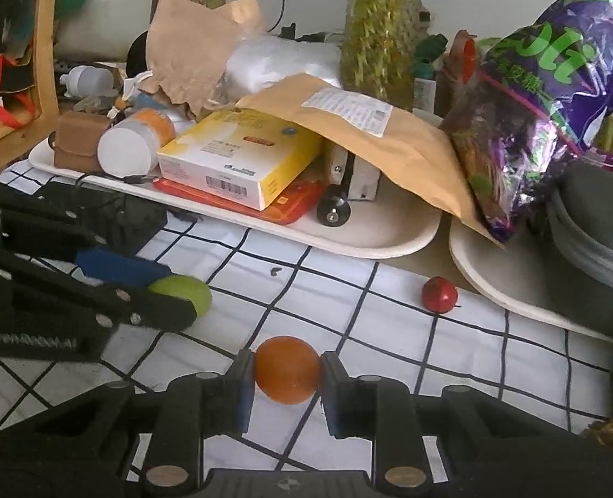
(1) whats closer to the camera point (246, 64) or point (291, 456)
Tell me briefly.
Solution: Should be point (291, 456).
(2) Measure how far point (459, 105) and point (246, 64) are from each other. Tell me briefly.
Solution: ~209 mm
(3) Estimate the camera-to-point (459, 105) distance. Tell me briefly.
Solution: Somewhere near 317 mm.
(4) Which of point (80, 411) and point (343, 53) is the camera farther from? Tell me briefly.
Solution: I think point (343, 53).
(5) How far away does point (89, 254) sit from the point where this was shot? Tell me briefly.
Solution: Roughly 186 mm.
